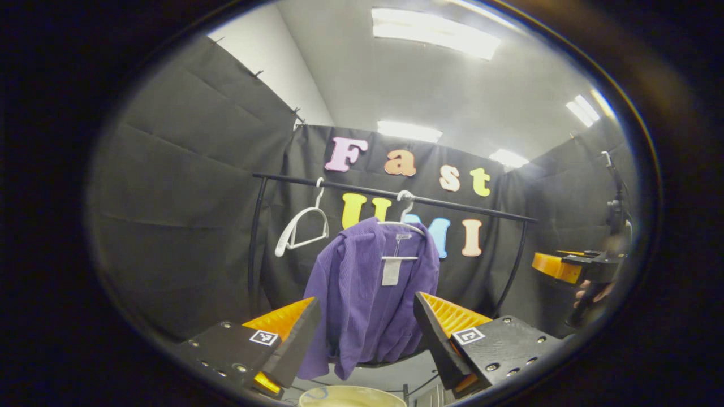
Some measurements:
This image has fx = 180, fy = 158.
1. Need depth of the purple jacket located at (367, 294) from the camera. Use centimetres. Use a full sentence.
Seen from the camera, the purple jacket located at (367, 294) lies at a depth of 37.0 cm.
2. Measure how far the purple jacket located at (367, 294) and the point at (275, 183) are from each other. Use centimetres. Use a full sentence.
Taking depth into account, the purple jacket located at (367, 294) and the point at (275, 183) are 117.1 cm apart.
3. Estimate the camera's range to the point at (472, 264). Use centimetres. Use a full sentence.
The distance between the lens and the point at (472, 264) is 105.2 cm.
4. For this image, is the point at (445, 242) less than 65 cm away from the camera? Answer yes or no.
No.
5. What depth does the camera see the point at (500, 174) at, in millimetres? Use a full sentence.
The point at (500, 174) is at a depth of 952 mm.
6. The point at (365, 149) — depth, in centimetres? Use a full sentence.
The point at (365, 149) is at a depth of 141.4 cm.
